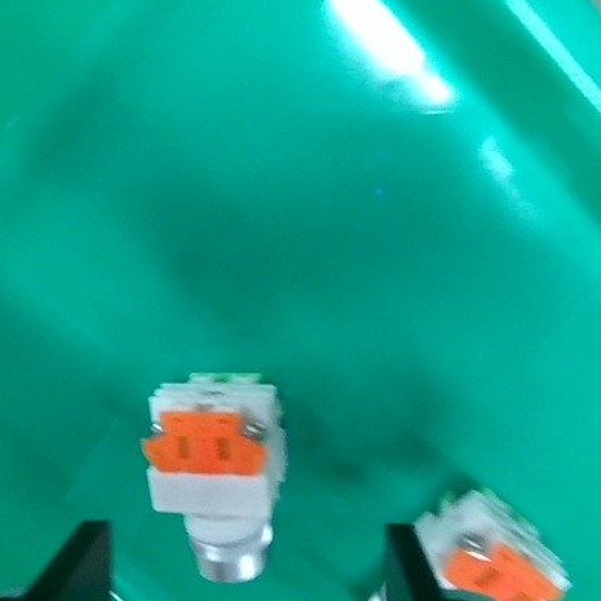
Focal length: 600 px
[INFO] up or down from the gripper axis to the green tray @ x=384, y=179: up
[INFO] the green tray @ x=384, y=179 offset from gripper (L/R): right: 38 millimeters
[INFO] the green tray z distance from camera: 166 millimeters
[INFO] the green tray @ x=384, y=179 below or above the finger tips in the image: above
